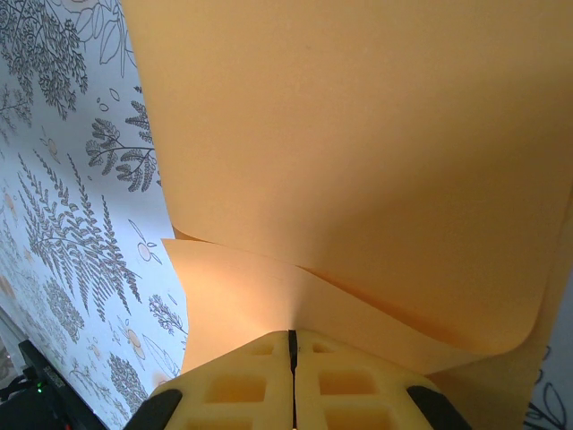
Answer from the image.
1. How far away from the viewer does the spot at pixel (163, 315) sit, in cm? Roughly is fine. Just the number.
14
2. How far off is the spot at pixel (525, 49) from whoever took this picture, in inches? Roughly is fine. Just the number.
2
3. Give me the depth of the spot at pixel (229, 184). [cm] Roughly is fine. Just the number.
9
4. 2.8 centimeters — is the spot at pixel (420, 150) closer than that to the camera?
No.
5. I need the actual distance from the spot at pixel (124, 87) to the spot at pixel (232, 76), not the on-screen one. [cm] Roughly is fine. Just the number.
5
